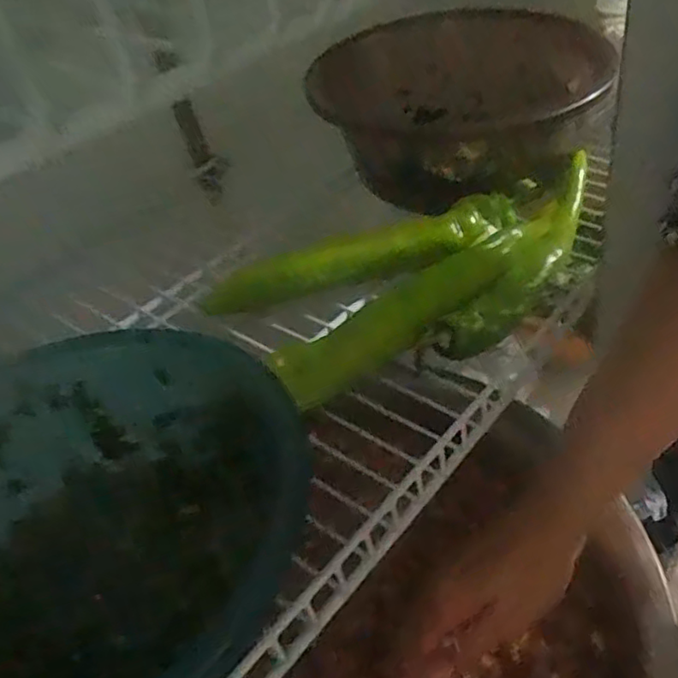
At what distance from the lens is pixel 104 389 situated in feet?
1.277

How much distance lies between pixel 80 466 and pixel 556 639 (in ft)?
0.988

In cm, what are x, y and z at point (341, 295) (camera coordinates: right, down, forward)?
(0.6, -3.2, 49.4)

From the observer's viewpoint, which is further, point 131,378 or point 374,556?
point 131,378

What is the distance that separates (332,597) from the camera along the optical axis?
0.318 m

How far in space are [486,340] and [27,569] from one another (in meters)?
0.287

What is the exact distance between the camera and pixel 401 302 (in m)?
0.423

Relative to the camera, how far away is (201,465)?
393 mm

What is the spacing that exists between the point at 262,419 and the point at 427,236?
18.8 centimetres

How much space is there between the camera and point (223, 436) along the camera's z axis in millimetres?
396

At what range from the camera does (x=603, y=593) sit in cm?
39.6

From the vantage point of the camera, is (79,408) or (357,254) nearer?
(79,408)

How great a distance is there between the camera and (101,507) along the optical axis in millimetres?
385

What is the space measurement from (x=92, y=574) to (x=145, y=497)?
4.6 centimetres

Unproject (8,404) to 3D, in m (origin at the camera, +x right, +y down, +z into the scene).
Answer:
(-0.171, 0.036, 0.379)

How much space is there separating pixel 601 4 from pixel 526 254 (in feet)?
1.088

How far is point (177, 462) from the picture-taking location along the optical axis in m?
0.394

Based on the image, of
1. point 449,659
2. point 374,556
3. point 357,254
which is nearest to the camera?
point 374,556

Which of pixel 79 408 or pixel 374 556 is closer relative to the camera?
pixel 374 556

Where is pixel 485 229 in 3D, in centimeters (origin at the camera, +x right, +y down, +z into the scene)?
(11.5, -8.3, 48.6)

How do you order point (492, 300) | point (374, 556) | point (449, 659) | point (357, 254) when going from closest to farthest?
1. point (374, 556)
2. point (449, 659)
3. point (492, 300)
4. point (357, 254)

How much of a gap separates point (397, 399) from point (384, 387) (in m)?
0.012

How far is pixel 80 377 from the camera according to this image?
385 millimetres
